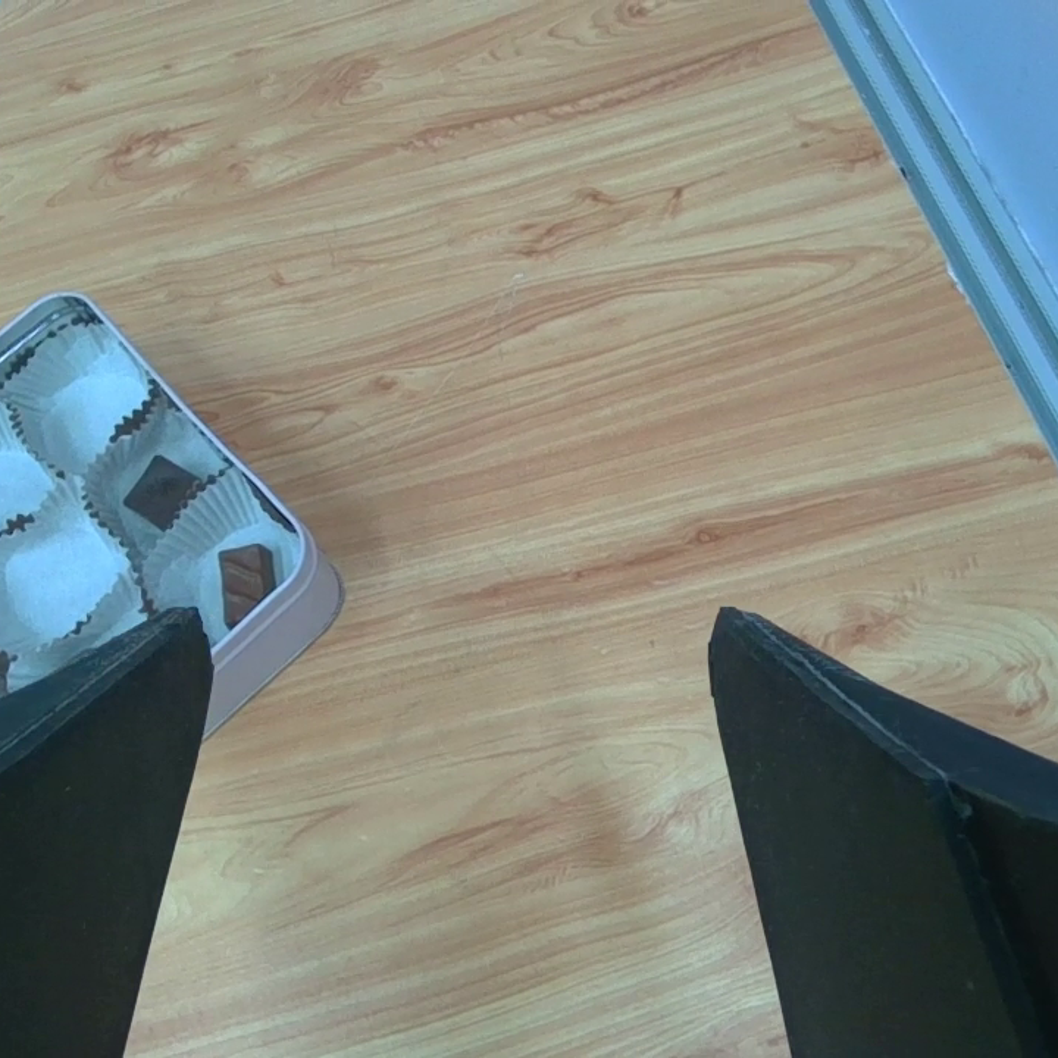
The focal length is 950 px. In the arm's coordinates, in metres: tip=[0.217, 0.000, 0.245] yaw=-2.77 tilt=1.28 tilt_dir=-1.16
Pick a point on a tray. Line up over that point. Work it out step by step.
Tray: at (43, 509)
Going straight down, the gripper lands at: (531, 805)
Gap right in the image ≈ -0.201 m
Gap up in the image ≈ 0.119 m
Image right, in the arm's axes = (cos(yaw), sin(yaw)) = (cos(-2.77), sin(-2.77)) = (-0.932, -0.363)
Image up, in the arm's axes = (-sin(yaw), cos(yaw)) = (0.363, -0.932)
Move = gap right × image right + gap up × image up = -0.201 × (-0.932, -0.363) + 0.119 × (0.363, -0.932) = (0.231, -0.038) m
Target = tip + move = (0.217, 0.000) + (0.231, -0.038) = (0.448, -0.038) m
Length of the move = √(0.231² + (-0.038)²) = 0.234 m
Lined up before moving (within 0.02 m)? 0.234 ≥ 0.02, so no
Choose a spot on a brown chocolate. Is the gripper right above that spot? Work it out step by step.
Brown chocolate: at (246, 563)
Going straight down, the gripper lands at: (531, 805)
Gap right in the image ≈ -0.116 m
Gap up in the image ≈ 0.098 m
Image right, in the arm's axes = (cos(yaw), sin(yaw)) = (cos(-2.77), sin(-2.77)) = (-0.932, -0.363)
Image up, in the arm's axes = (-sin(yaw), cos(yaw)) = (0.363, -0.932)
Move = gap right × image right + gap up × image up = -0.116 × (-0.932, -0.363) + 0.098 × (0.363, -0.932) = (0.144, -0.049) m
Target = tip + move = (0.217, 0.000) + (0.144, -0.049) = (0.361, -0.049) m
Length of the move = √(0.144² + (-0.049)²) = 0.152 m
Lined up (within 0.02 m)? 0.152 ≥ 0.02, so no
